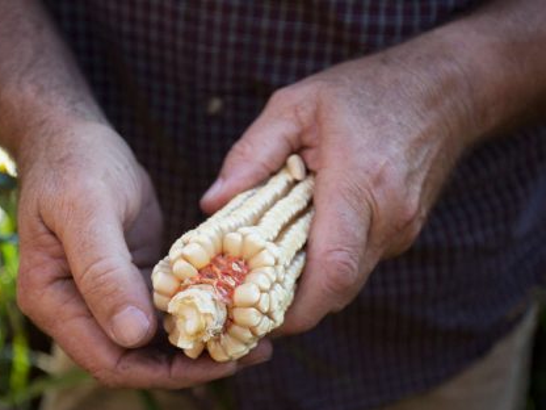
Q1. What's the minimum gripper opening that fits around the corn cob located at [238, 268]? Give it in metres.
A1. approximately 0.052m

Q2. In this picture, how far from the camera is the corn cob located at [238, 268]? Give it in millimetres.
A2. approximately 598mm

